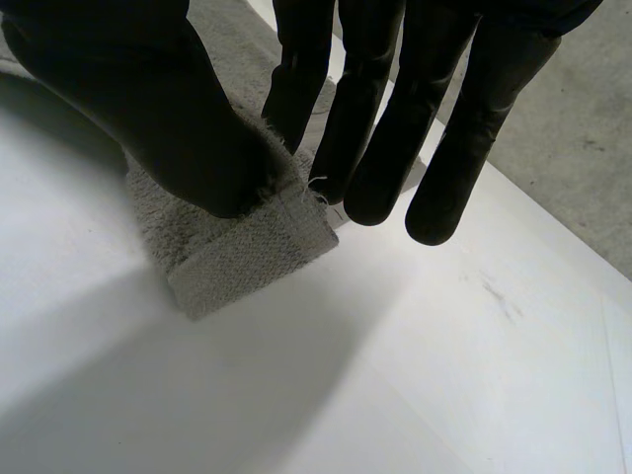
The camera's distance to the point at (514, 120) is greater than its distance to the point at (63, 372) by 0.475 m.
The camera's distance to the point at (614, 220) is greater than its distance to the point at (117, 254) by 0.407 m.
The camera's distance to the point at (584, 28) is greater than its distance to the point at (93, 340) by 0.391 m.
The point at (331, 313) appears at a camera distance of 0.192 m.
